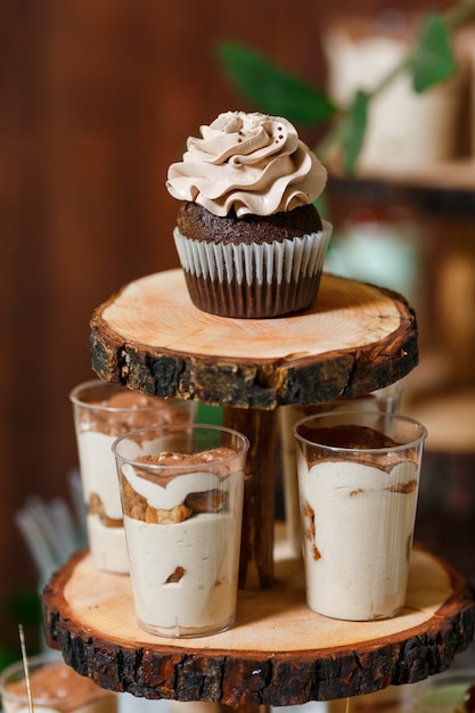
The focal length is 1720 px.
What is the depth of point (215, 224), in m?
0.764
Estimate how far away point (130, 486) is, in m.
0.750
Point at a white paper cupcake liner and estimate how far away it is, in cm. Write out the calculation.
Pixel: (253, 273)
Edges: (186, 277), (321, 270)
Apparent span = √((321 - 186)² + (277 - 270)²) = 135 px
Physical span ≈ 6.1 cm
Distance = focal length × physical span / apparent span = 1720 × 6.1 / 135 = 77.7 cm
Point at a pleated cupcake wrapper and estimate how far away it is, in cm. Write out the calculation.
Pixel: (254, 259)
Edges: (180, 261), (324, 256)
Apparent span = √((324 - 180)² + (261 - 256)²) = 144 px
Physical span ≈ 6.4 cm
Distance = focal length × physical span / apparent span = 1720 × 6.4 / 144 = 76.4 cm
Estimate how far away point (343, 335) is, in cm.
75.8
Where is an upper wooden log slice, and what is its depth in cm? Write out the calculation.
Pixel: (253, 349)
Edges: (91, 344), (415, 346)
Apparent span = √((415 - 91)² + (346 - 344)²) = 324 px
Physical span ≈ 14.0 cm
Distance = focal length × physical span / apparent span = 1720 × 14.0 / 324 = 74.3 cm
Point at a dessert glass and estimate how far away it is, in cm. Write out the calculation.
Pixel: (183, 524)
Edges: (181, 426), (186, 636)
Apparent span = √((186 - 181)² + (636 - 426)²) = 210 px
Physical span ≈ 9.2 cm
Distance = focal length × physical span / apparent span = 1720 × 9.2 / 210 = 75.4 cm
